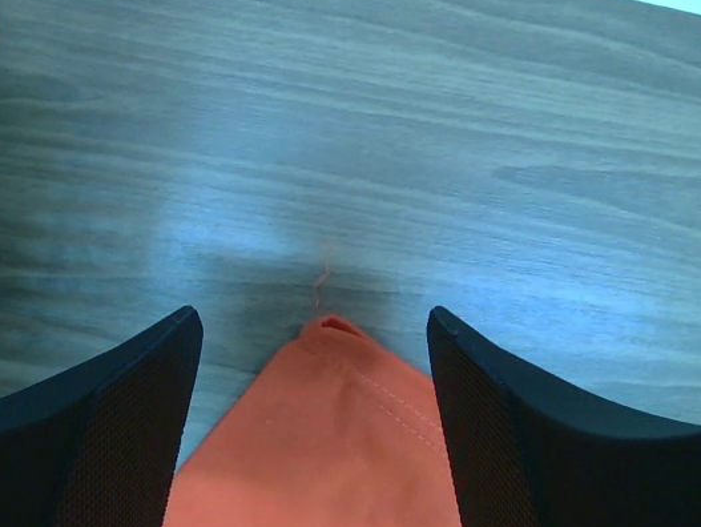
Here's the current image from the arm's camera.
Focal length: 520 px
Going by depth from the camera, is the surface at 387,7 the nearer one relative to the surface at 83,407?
No.

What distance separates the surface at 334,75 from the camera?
7 in.

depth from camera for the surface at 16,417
3 in.

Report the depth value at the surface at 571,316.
8 in.

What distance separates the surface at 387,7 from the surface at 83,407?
6 in.

